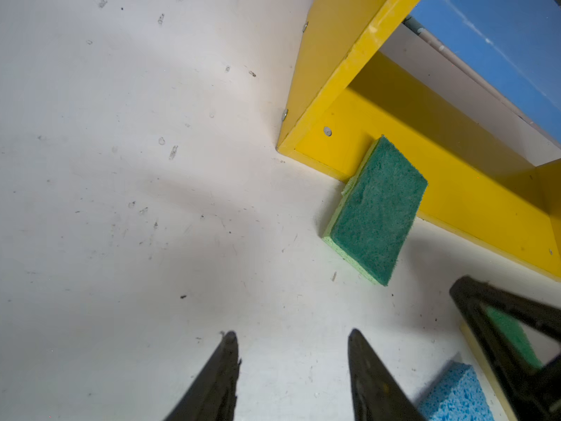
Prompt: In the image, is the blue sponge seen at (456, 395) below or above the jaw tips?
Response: below

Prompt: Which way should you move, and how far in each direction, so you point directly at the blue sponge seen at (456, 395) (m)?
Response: right by 0.143, down by 0.142

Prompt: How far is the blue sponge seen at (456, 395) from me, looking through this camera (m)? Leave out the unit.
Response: 0.205

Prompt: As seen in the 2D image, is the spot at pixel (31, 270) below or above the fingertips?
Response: above

